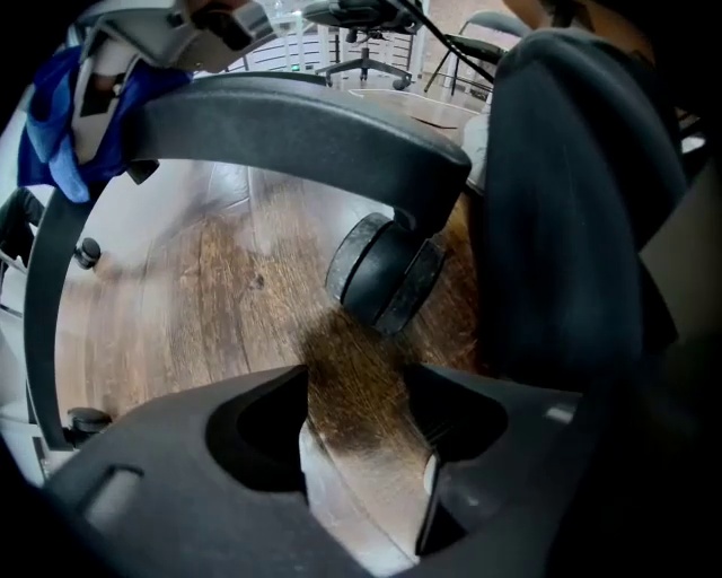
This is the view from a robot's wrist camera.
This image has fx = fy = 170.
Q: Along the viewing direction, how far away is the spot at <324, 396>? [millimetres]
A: 97 millimetres
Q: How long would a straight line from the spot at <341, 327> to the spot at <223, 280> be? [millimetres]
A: 111 millimetres
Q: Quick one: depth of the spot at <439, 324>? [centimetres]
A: 11.9 centimetres
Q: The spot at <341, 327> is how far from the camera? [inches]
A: 4.6 inches
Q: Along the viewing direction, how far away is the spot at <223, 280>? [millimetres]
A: 126 millimetres
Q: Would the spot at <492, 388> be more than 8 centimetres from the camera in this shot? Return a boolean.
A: False
